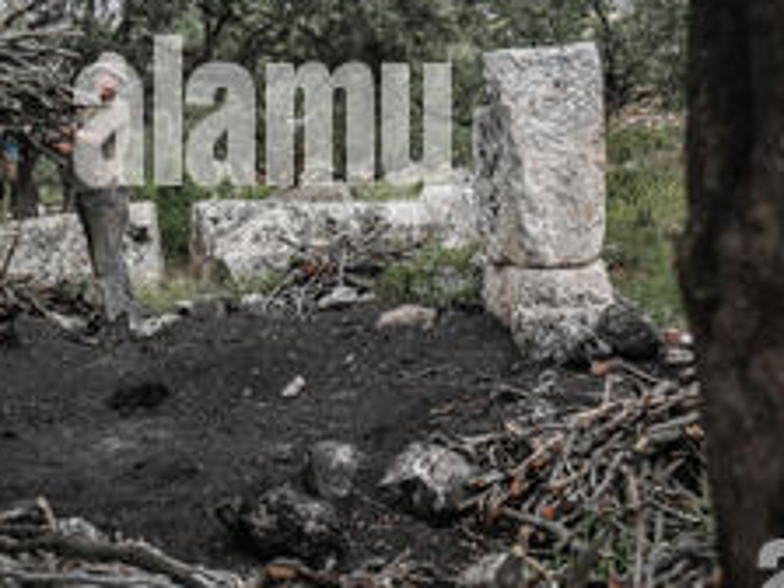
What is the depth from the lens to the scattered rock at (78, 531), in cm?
378.9
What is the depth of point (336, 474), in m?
4.660
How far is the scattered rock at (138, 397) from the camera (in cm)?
688.1
